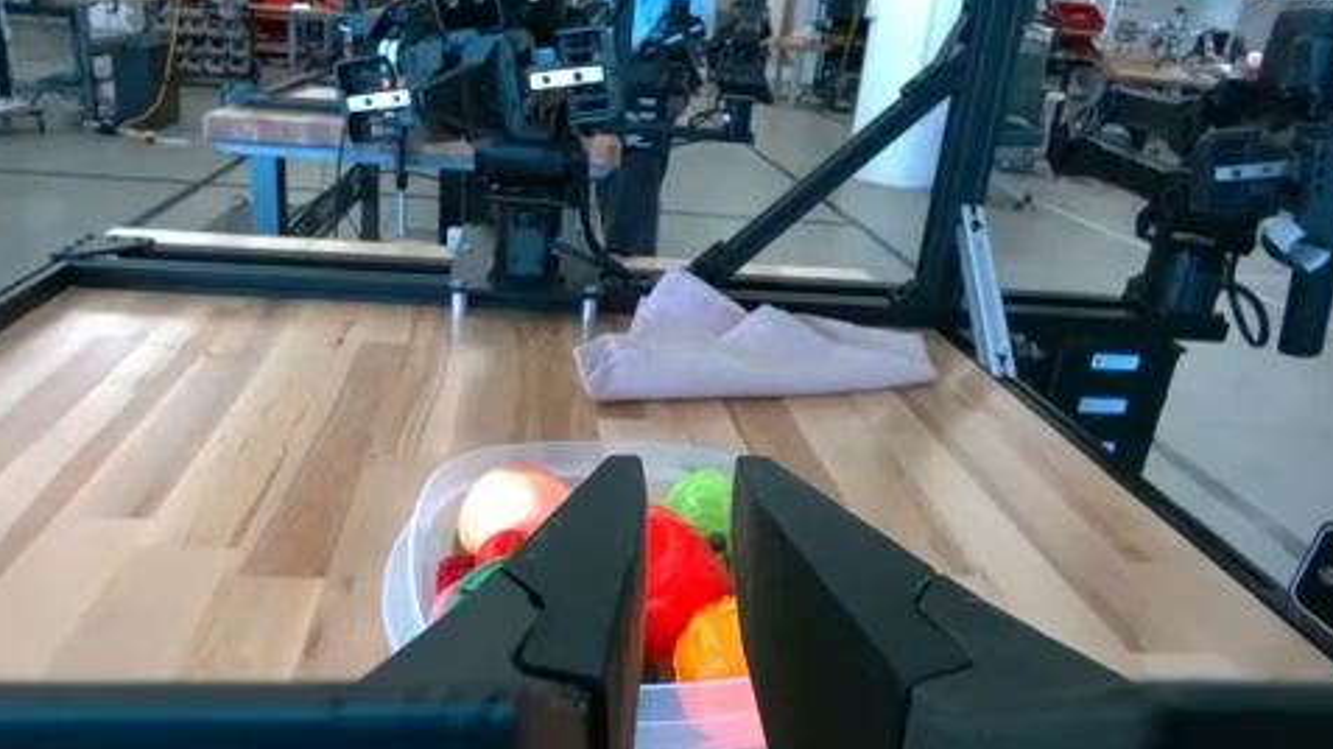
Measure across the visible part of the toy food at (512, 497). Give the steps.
Physical span ≈ 4.6 cm
Opposite edges: (463, 547), (540, 470)
Apparent span = sqrt((540 - 463)^2 + (547 - 470)^2) = 109 px
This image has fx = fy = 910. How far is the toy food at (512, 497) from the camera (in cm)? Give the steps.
Depth = focal length * physical span / apparent span = 910 * 4.6 / 109 = 38.4 cm
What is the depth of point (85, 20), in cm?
445.5
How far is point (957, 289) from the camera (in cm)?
76.9
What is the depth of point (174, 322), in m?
0.656
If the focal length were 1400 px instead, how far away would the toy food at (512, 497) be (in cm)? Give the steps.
Depth = focal length * physical span / apparent span = 1400 * 4.6 / 109 = 59.1 cm
